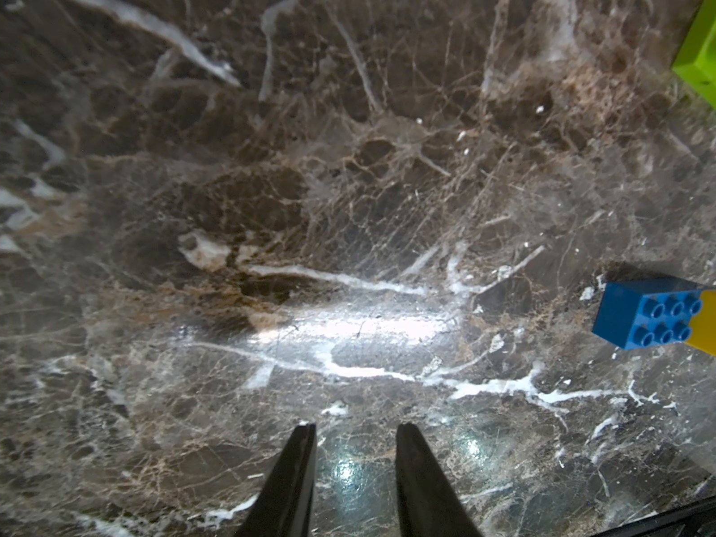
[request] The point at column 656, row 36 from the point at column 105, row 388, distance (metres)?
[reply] approx 0.28 m
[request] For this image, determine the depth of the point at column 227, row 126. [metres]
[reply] I'd say 0.10 m.
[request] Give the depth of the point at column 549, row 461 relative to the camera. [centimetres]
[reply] Roughly 22 cm from the viewpoint.
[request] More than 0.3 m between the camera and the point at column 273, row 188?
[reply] No.
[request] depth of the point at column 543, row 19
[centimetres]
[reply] Roughly 12 cm.
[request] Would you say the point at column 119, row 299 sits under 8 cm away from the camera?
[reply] No.
